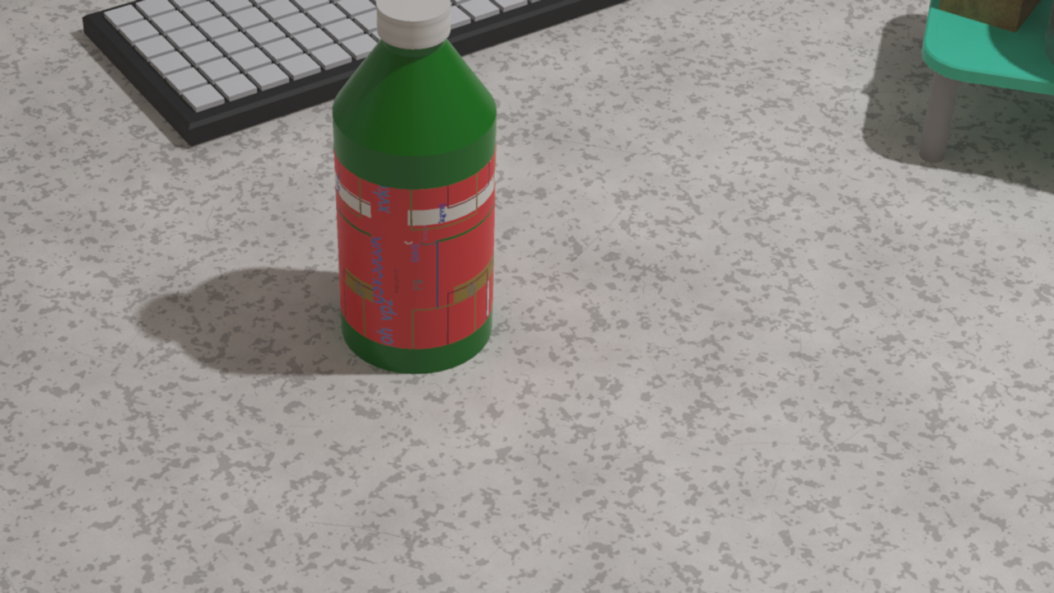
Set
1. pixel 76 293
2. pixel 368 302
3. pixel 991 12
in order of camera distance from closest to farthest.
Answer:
pixel 368 302 → pixel 76 293 → pixel 991 12

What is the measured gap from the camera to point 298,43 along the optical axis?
3.451ft

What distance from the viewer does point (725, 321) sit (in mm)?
902

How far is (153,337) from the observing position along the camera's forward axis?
88.3cm

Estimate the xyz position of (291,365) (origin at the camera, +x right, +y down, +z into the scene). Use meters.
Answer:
(-0.106, 0.031, 0.870)

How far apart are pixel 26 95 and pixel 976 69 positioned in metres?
0.493

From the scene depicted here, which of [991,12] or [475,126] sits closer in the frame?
[475,126]

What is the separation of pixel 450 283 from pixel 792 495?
0.563 feet

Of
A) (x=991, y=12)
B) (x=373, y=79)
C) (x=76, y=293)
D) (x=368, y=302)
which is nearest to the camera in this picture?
(x=373, y=79)

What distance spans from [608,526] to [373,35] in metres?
0.372

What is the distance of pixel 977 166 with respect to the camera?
1.005 m

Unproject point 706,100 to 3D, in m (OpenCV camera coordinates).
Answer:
(0.097, -0.106, 1.047)

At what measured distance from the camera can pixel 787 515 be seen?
0.805 meters

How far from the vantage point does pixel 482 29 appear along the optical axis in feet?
3.518

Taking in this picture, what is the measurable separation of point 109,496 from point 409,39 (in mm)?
225

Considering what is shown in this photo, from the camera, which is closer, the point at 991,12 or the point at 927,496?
the point at 927,496

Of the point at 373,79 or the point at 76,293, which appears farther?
the point at 76,293

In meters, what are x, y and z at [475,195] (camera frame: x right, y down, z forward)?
(-0.022, -0.043, 0.821)

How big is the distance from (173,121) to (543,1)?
8.88 inches

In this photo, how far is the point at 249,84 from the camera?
1.016 m

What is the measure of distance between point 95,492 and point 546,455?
0.189 metres

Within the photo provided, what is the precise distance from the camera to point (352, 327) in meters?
0.868

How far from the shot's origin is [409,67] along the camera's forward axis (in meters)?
0.789
